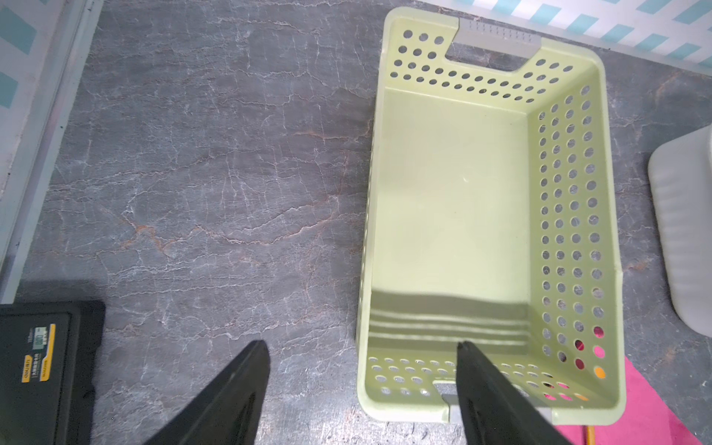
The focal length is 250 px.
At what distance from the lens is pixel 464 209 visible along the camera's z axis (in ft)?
0.915

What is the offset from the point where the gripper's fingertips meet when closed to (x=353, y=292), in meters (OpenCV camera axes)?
(-0.006, 0.023, 0.159)

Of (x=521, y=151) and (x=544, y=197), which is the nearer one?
(x=544, y=197)

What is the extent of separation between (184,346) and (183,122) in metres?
0.203

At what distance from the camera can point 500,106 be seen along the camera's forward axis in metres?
0.299

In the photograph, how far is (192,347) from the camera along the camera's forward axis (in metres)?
0.227

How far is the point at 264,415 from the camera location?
0.227 metres

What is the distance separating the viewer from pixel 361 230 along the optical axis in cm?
26.3

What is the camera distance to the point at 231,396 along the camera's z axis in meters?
0.070

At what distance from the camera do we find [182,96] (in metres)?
0.257

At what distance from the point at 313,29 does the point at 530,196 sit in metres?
0.312

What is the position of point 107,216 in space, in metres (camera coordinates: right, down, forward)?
(-0.237, 0.002, 0.232)

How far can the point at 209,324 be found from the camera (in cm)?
23.1

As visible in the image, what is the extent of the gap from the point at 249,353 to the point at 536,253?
0.301 meters

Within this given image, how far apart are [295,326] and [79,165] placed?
0.249 metres

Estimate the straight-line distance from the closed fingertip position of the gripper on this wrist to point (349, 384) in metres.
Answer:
0.180

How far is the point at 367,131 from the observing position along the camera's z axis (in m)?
0.280

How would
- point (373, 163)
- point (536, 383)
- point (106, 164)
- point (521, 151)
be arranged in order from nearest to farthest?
point (373, 163)
point (536, 383)
point (106, 164)
point (521, 151)

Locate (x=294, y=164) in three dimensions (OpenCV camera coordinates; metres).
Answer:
(-0.070, -0.050, 0.263)

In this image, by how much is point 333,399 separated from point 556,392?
0.190 meters

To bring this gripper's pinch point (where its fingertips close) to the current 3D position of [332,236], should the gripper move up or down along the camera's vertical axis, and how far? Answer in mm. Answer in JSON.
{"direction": "up", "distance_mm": 30}

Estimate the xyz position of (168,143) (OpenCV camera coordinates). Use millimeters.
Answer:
(-193, -67, 249)

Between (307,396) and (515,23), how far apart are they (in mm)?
519

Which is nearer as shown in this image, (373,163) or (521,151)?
(373,163)

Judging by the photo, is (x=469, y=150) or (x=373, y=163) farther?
(x=469, y=150)

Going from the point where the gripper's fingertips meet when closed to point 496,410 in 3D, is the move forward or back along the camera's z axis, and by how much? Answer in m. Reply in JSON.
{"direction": "back", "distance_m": 0.027}

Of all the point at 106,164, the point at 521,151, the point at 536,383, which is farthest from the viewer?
the point at 521,151
